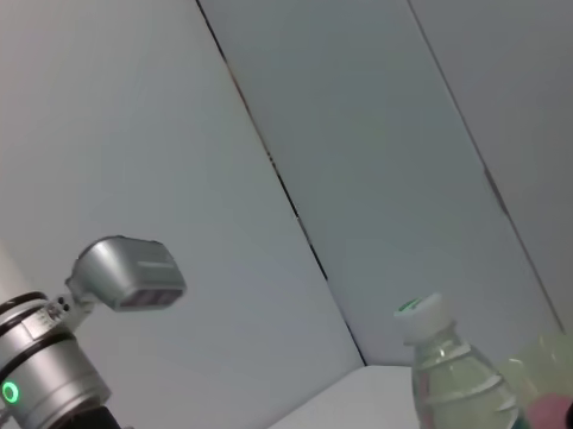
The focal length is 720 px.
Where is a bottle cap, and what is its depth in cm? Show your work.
Pixel: (423, 317)
Edges: (402, 328), (446, 308)
Apparent size = sqrt((446 - 402)**2 + (328 - 308)**2) = 48 px
Actual size ~ 2.8 cm
Depth = focal length * actual size / apparent size = 720 * 2.8 / 48 = 42.0 cm
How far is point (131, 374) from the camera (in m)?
0.877
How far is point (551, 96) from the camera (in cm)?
58.2
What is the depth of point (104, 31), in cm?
94.2
